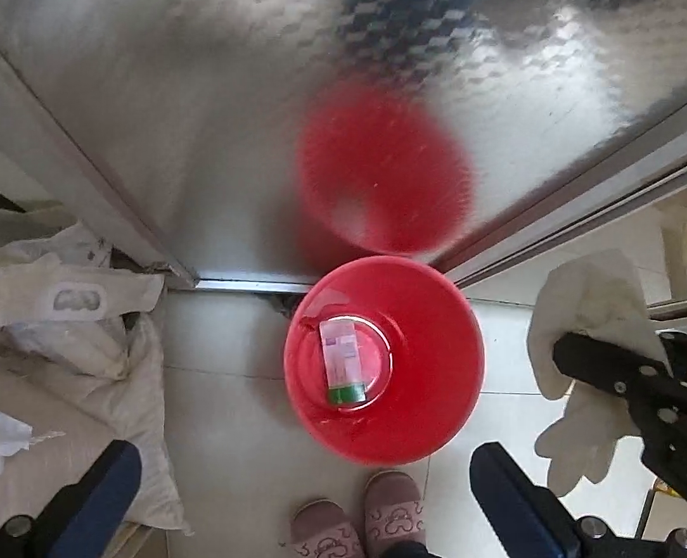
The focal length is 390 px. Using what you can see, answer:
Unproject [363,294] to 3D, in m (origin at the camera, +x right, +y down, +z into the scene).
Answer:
(0.024, 0.019, 0.465)

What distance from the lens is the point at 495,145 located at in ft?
0.656

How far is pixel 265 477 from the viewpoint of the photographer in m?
0.525

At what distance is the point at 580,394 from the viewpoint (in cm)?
14.2

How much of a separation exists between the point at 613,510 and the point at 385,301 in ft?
2.448

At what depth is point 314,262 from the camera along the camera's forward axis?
1.470ft

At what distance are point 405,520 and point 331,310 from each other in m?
0.347

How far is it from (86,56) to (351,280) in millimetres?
337

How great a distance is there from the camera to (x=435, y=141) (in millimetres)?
202

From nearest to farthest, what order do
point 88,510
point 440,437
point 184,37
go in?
point 88,510, point 184,37, point 440,437

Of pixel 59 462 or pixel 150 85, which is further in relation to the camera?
pixel 59 462

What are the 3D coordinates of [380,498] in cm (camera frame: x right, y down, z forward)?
(6.4, 33.0, 52.1)

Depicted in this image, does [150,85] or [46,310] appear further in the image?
[46,310]

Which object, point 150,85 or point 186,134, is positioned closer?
point 150,85

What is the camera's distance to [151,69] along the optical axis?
13.6 cm

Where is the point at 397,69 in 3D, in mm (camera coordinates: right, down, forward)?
(24, -90, 148)

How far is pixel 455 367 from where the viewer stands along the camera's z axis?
41.7 cm

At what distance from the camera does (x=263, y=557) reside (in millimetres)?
490

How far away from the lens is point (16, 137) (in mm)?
142

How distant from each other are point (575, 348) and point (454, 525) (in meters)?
0.586

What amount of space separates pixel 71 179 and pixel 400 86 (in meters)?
0.197

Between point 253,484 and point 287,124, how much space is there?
524 millimetres

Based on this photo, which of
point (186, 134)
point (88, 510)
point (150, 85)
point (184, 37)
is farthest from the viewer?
point (186, 134)
